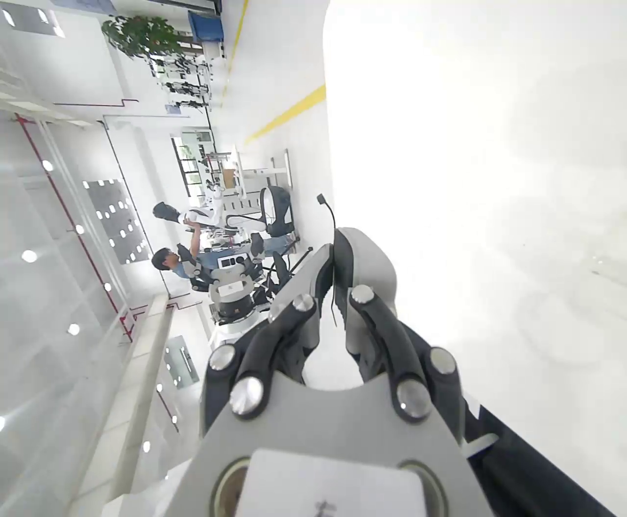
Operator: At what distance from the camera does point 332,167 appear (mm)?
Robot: Roughly 495 millimetres from the viewpoint.
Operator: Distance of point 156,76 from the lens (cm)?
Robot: Somewhere near 456.2 centimetres.
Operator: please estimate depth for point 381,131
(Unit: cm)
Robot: Close to 33.8 centimetres.
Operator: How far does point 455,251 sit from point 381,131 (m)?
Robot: Approximately 0.211 metres.
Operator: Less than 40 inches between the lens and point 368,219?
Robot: yep
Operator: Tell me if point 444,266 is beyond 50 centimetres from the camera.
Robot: nope
